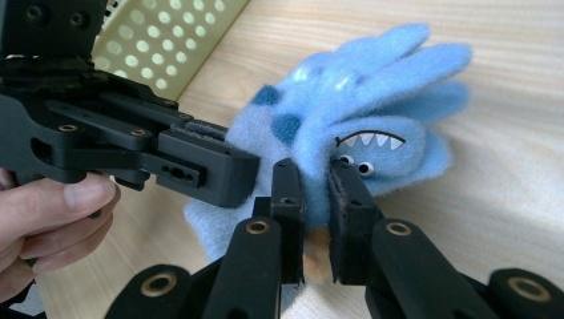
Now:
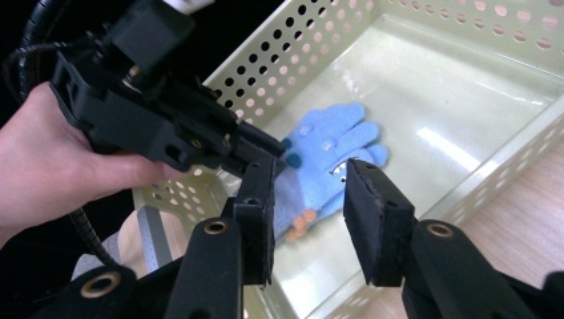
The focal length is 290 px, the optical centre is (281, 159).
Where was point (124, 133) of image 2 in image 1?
moved
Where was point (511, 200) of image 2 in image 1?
[239, 22]
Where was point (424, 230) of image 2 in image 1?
on the gripper
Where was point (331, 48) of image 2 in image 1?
out of view
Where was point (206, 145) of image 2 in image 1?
moved
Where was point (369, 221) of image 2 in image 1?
on the gripper
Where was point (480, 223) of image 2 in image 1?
[225, 41]
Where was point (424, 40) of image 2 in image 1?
out of view
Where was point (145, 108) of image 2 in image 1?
moved
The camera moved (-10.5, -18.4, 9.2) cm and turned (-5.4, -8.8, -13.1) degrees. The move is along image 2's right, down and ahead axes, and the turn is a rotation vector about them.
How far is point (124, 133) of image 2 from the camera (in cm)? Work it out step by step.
Same point in image 1: it moved, so can't triangulate
Estimated depth ≈ 15.4 cm
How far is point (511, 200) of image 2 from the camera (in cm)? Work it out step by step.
Same point in image 1: (239, 22)
Lens distortion: small
Without the rotation = (239, 22) rotated by (5.4, 8.8, 13.1) degrees = (319, -14)
Parallax in y = -14 - 200 = -214 px
Pixels from centre = -14 - 159 = -173 px
Depth = (focal length × move down - pixels from centre × move ahead) / parallax = (290 × (-18.4) - (-173) × 9.2) / (-214) = (-5336 - (-1591.6)) / (-214) = -3744.4 / (-214) = 17.5 cm
